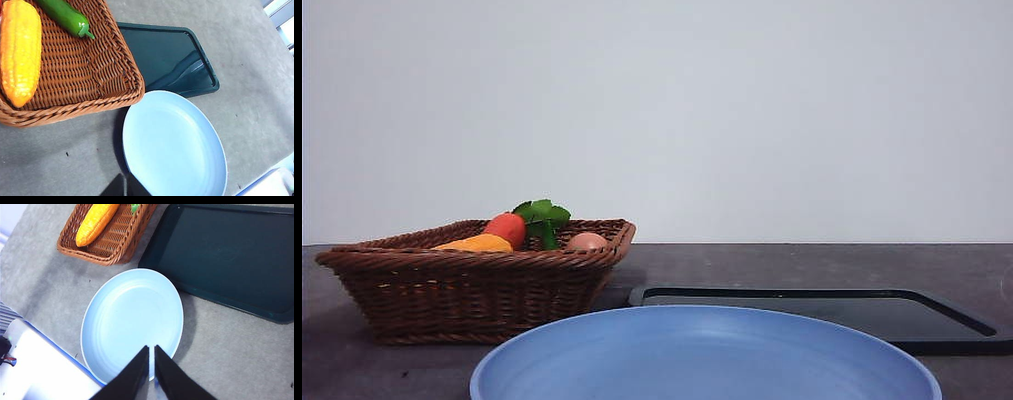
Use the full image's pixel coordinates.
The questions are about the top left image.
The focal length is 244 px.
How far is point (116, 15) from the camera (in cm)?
46.8
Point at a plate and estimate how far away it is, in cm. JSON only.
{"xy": [175, 153], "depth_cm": 39.8}
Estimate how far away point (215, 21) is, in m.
0.68
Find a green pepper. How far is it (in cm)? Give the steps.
Location: (63, 13)
Endpoints: (56, 22), (69, 4)
Size in pixels = √((69 − 56)² + (22 − 4)²) = 22 px
Real size ≈ 3.1 cm
Depth = focal length × real size ÷ size in pixels = 244 × 3.1 ÷ 22 = 34.4 cm
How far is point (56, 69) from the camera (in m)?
0.34
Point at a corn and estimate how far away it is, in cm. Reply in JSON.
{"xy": [20, 50], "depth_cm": 26.6}
